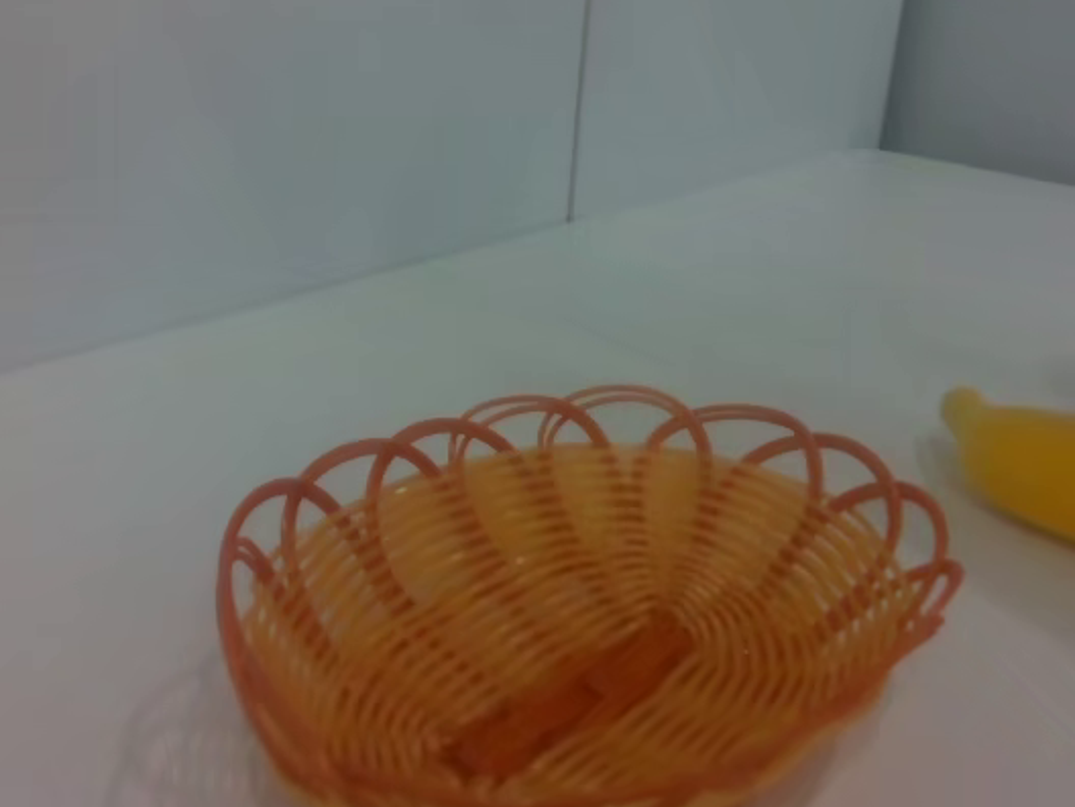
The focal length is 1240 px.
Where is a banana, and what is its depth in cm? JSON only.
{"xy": [1014, 457], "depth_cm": 38.2}
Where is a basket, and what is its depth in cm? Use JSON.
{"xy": [585, 618], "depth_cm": 30.9}
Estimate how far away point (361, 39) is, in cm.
53.1
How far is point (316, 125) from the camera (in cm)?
52.8
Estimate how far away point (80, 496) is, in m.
0.376
